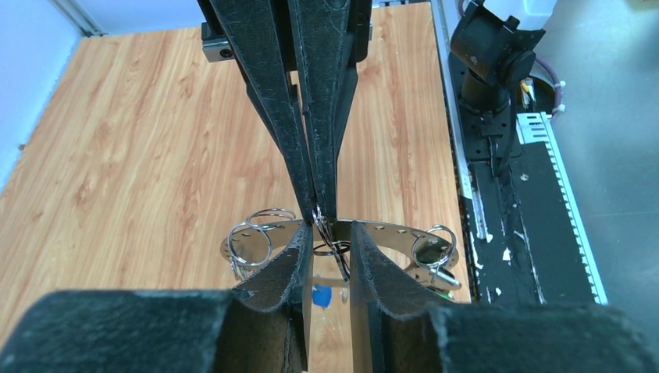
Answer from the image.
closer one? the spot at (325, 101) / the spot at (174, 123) The spot at (325, 101)
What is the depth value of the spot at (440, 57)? About 538 mm
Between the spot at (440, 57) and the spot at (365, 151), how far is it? About 211 mm
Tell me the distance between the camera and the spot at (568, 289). About 358 mm
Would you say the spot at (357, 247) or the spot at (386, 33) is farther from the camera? The spot at (386, 33)
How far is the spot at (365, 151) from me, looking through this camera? About 480 mm
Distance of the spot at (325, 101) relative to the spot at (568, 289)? About 384 mm
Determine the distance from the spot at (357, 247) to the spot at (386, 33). About 555 mm
